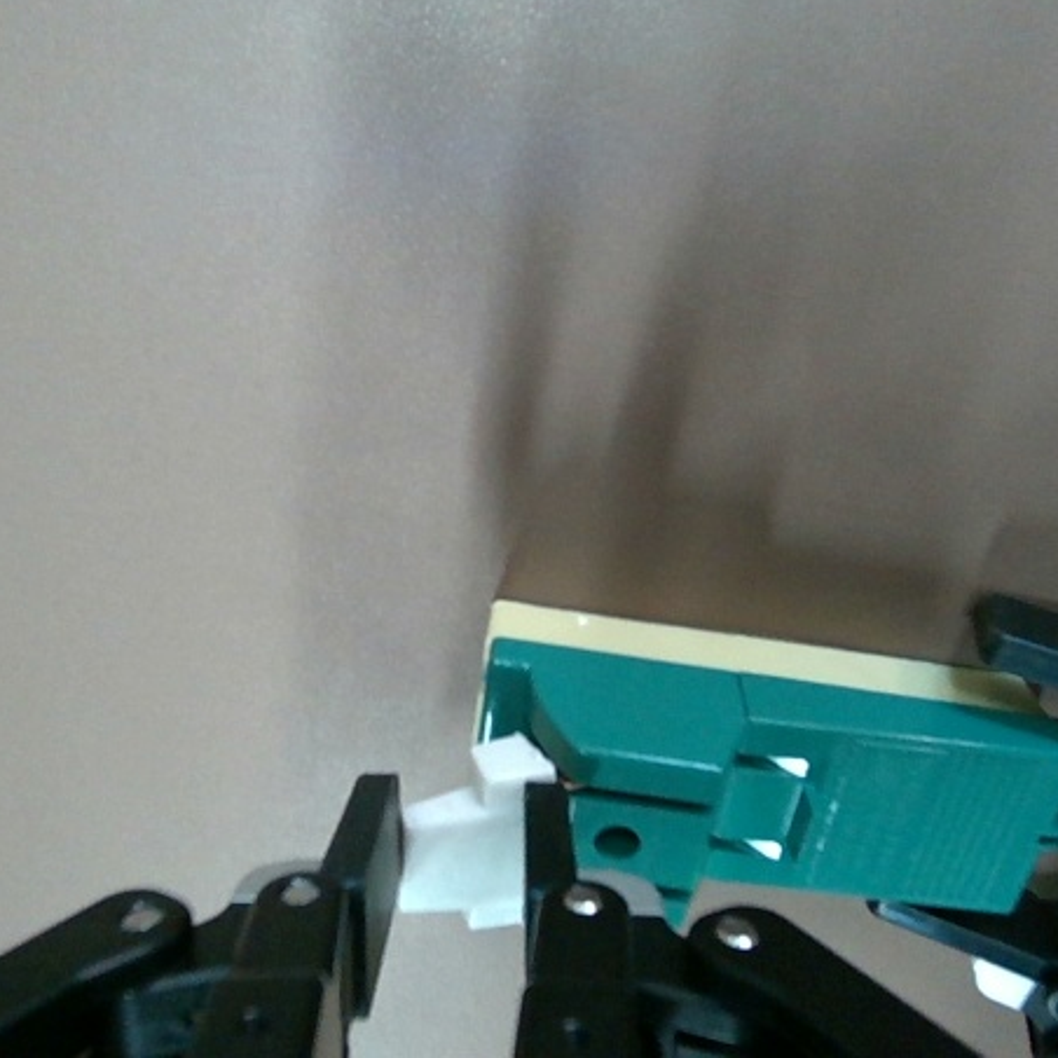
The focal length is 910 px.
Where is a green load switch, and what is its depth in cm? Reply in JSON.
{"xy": [724, 754], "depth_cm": 16.5}
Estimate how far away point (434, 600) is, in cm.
20.4
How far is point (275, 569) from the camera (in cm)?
20.4
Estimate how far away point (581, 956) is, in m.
0.10
